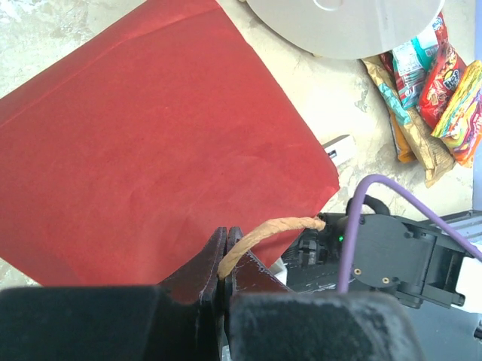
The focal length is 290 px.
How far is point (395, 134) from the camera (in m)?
0.566
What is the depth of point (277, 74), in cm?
47.2
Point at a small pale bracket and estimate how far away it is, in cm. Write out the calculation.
Location: (339, 148)
Opposite edges: (335, 138), (347, 159)
Apparent span = sqrt((347 - 335)^2 + (159 - 138)^2) = 24 px
Real span ≈ 4.1 cm
Depth = focal length * real span / apparent span = 290 * 4.1 / 24 = 49.5 cm
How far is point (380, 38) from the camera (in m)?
0.371
